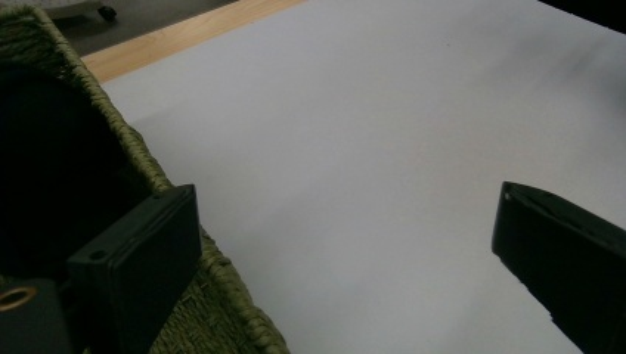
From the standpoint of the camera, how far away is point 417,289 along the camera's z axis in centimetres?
23.3

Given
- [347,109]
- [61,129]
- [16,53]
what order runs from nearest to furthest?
[61,129] → [16,53] → [347,109]

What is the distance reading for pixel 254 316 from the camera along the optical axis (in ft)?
0.358

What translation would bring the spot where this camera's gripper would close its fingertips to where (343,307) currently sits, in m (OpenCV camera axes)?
(0.011, 0.084, 0.110)

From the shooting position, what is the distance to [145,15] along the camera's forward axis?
1.526 meters

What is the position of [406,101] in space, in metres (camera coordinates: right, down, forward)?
(0.104, -0.085, 0.355)

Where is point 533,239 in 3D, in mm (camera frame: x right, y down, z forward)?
(52, 15, 76)

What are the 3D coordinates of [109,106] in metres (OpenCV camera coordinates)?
(-0.104, -0.036, 0.162)

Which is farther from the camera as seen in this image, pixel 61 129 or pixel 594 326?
pixel 61 129

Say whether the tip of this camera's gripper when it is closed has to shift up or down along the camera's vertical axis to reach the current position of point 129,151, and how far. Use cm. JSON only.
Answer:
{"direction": "up", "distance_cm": 1.9}

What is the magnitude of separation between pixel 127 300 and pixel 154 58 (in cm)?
42.4

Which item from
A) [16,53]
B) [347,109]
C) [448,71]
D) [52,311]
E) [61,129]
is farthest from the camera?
[448,71]

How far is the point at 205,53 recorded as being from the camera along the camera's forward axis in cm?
38.8

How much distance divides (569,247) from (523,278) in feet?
0.054

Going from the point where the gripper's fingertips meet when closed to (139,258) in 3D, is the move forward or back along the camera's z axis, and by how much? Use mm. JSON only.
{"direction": "back", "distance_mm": 51}

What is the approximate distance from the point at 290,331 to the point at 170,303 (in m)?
0.158

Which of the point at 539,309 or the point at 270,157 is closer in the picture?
the point at 539,309

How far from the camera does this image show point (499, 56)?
41.3cm

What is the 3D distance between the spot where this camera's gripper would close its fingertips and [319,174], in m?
0.177

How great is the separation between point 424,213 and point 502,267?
0.230 ft

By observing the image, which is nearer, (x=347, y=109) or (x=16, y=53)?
(x=16, y=53)

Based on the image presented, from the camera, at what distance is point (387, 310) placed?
0.224 metres

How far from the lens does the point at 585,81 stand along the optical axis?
388mm

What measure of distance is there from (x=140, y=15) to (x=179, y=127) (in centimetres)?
157.2

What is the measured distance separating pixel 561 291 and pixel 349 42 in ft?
1.314

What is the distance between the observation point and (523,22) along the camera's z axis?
465 millimetres

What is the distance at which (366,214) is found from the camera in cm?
26.8
